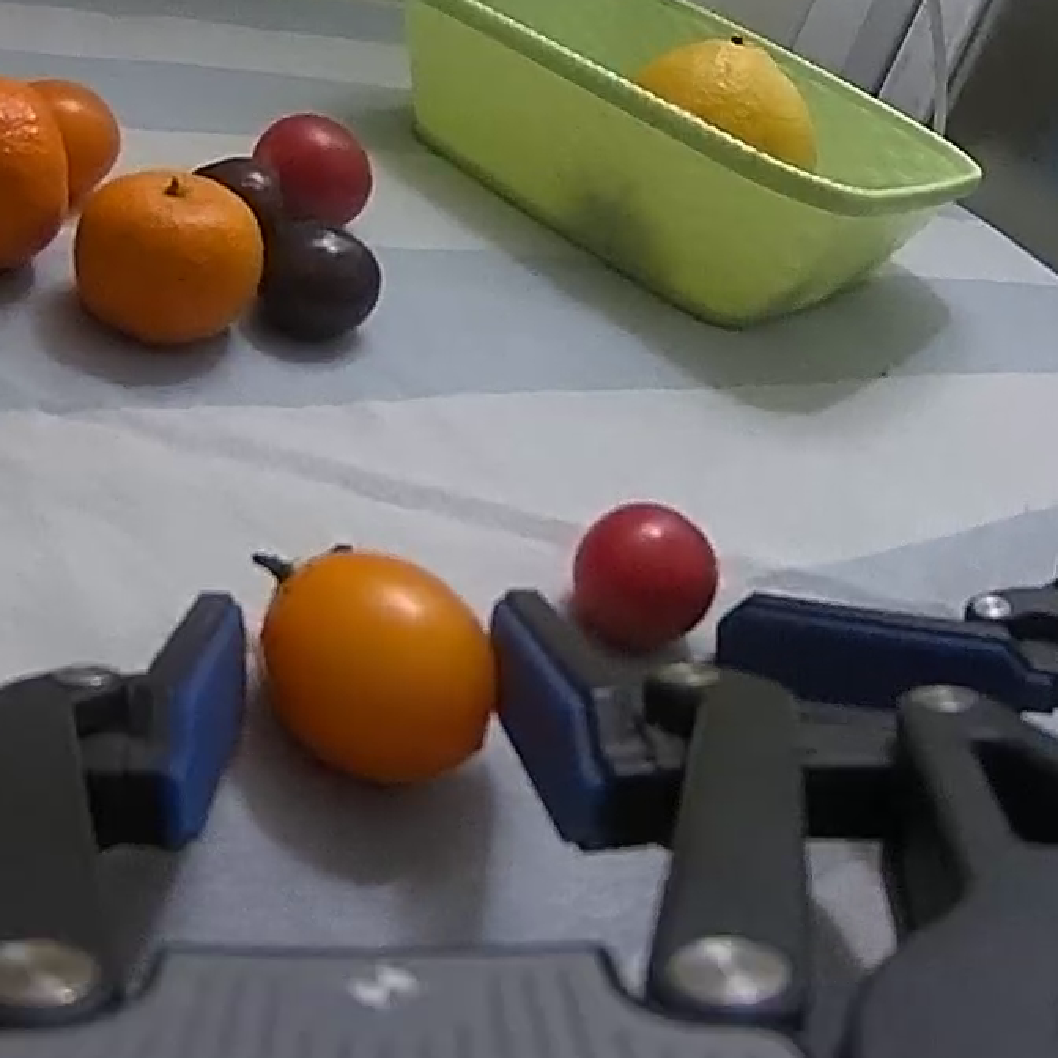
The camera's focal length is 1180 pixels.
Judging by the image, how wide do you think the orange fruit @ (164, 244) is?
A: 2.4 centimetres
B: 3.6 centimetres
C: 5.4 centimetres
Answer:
B
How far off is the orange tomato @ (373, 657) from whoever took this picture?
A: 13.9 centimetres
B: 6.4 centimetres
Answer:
A
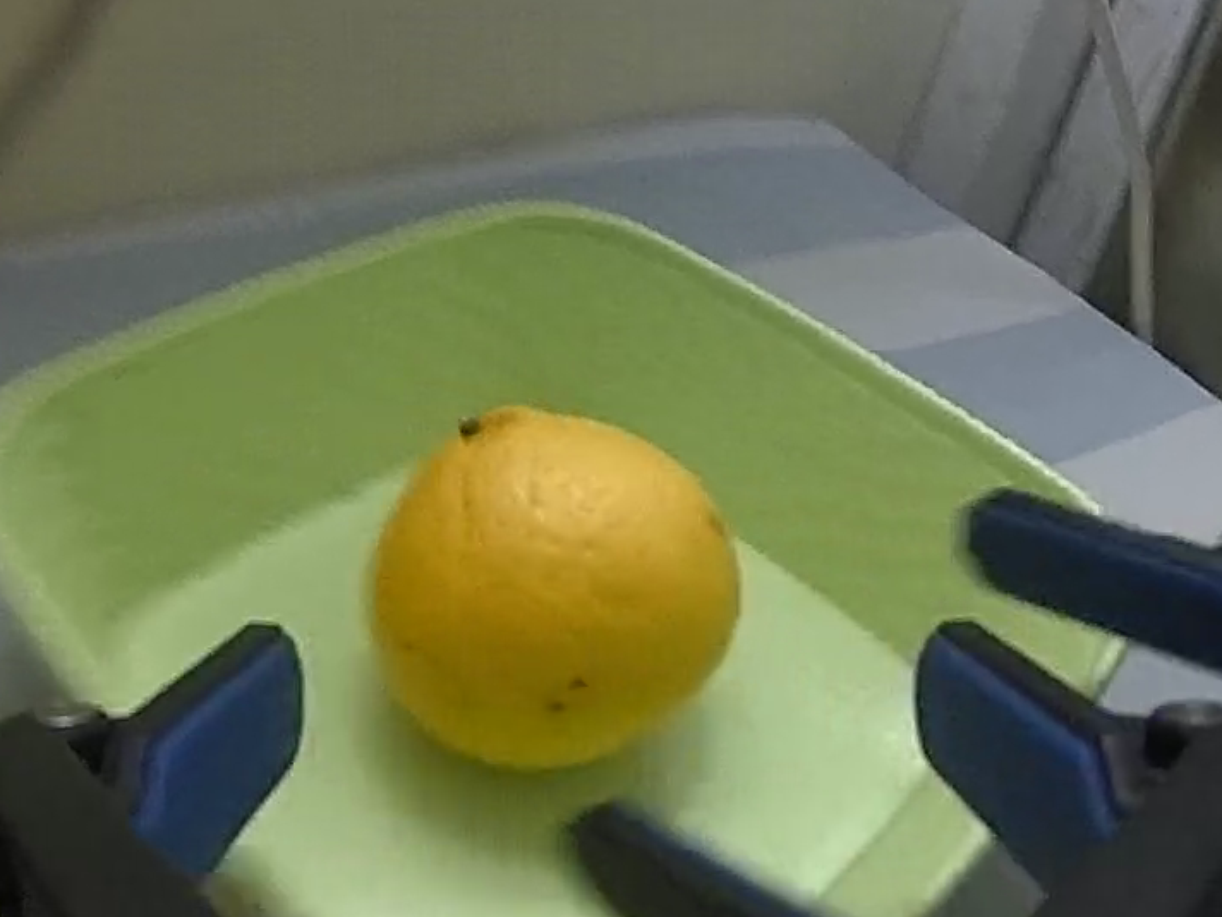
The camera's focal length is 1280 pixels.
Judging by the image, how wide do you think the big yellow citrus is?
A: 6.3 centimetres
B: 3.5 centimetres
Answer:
A
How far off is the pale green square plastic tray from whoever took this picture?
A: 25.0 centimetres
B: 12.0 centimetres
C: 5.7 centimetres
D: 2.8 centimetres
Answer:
A
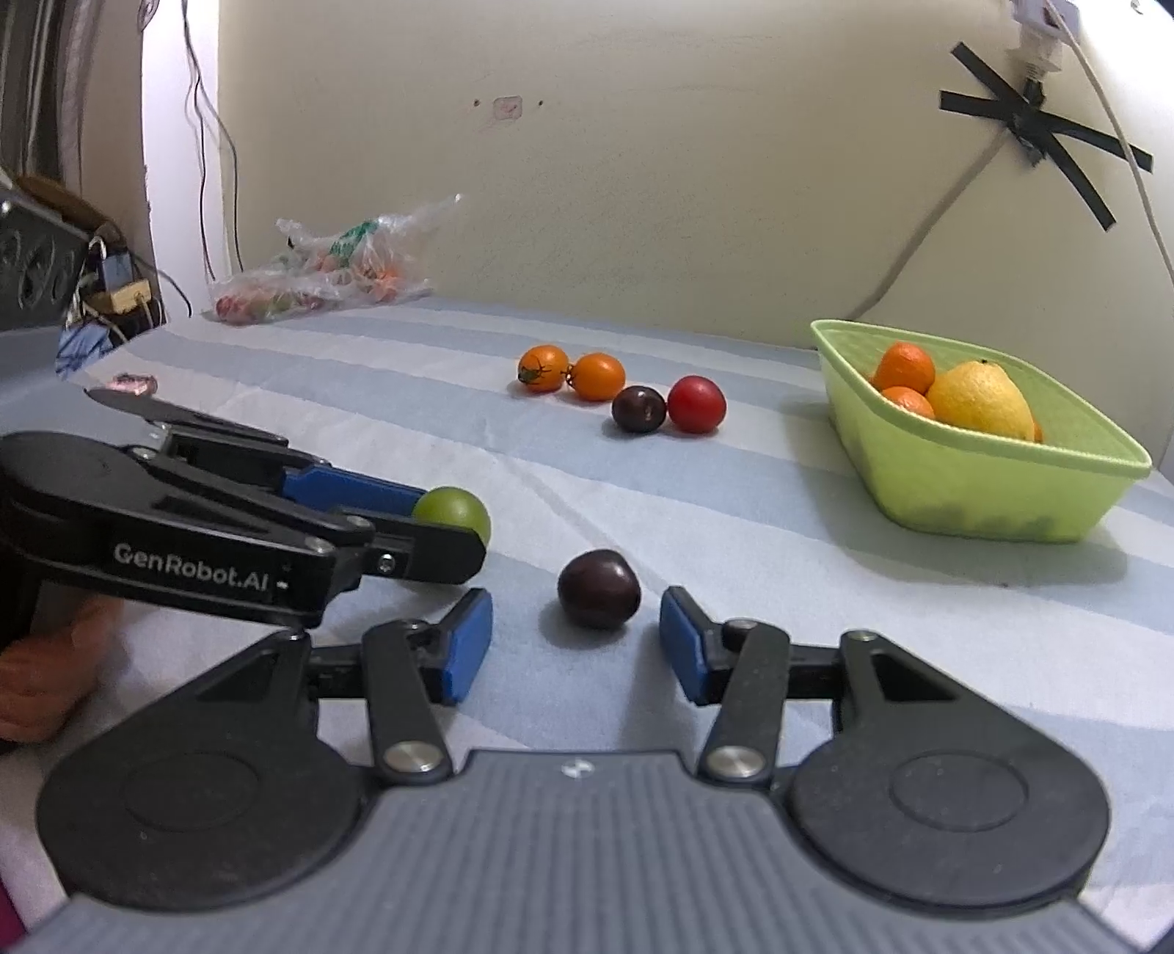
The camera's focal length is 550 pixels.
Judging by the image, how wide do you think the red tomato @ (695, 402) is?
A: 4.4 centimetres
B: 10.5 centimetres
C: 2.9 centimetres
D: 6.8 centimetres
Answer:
C
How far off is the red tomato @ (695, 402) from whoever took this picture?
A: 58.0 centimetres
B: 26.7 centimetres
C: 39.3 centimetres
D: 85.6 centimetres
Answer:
B
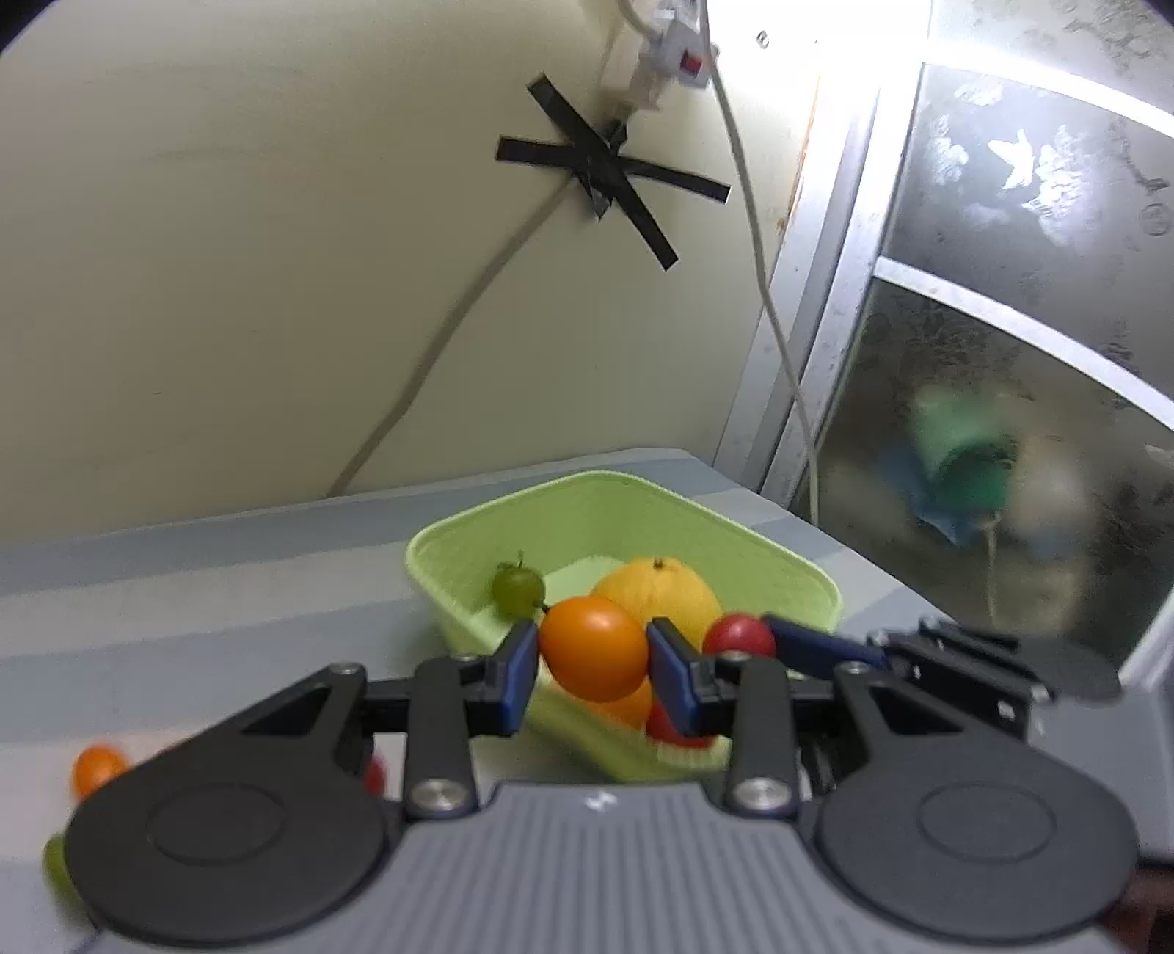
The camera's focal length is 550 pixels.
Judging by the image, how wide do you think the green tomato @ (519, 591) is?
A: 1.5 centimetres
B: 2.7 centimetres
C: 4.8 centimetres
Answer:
B
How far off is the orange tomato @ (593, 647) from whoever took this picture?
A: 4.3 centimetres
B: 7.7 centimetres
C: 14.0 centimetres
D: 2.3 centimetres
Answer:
C
